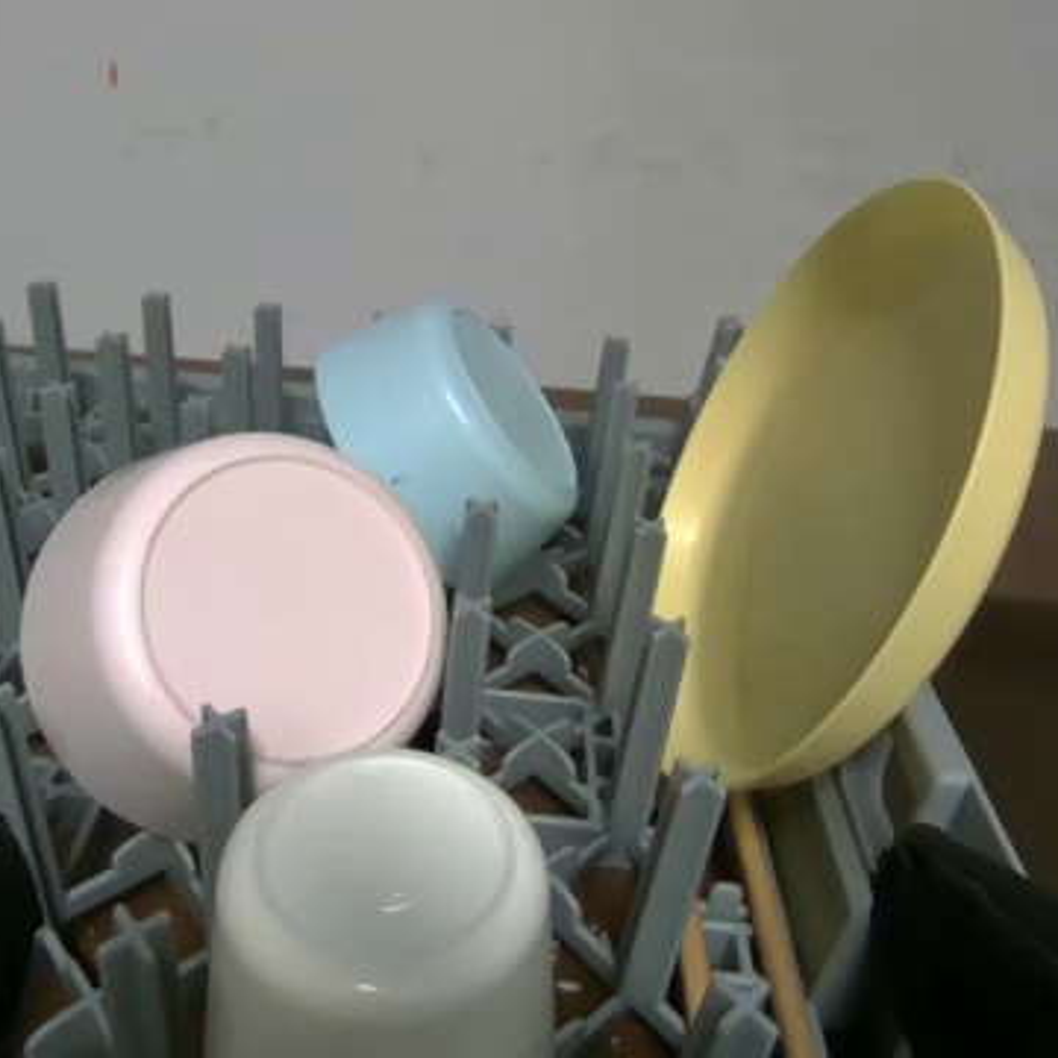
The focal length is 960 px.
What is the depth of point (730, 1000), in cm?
16.3
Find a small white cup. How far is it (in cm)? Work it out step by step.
Position in the image: (383, 891)
Endpoints: (218, 903), (548, 903)
Size in the image = 548 - 218 = 330 px
Actual size ~ 5.4 cm
Depth = focal length * actual size / size in the image = 960 * 5.4 / 330 = 15.7 cm
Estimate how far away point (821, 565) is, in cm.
28.2
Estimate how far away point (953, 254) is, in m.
0.26
